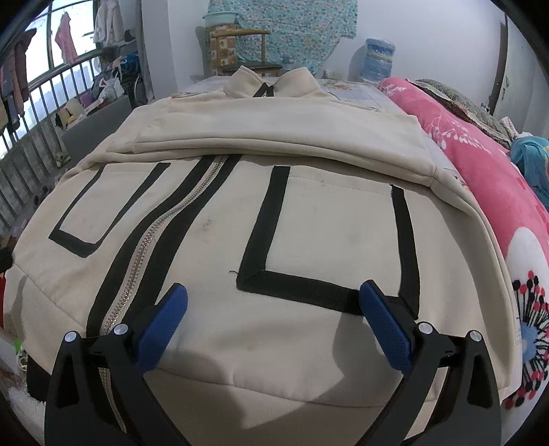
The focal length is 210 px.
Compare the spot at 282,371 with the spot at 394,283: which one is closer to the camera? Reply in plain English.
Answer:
Looks like the spot at 282,371.
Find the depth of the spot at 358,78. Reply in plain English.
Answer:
About 1433 mm from the camera.
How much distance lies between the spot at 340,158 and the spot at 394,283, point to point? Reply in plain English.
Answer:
117 mm
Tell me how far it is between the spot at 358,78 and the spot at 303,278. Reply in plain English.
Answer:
My estimate is 2036 mm.
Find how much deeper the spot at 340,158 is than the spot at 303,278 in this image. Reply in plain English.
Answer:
The spot at 340,158 is farther by 59 mm.
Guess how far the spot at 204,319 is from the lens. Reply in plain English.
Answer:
Maybe 100 mm.
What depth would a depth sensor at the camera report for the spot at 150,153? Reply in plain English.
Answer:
Roughly 204 mm.
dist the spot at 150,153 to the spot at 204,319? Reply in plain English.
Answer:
Straight line: 199 mm.
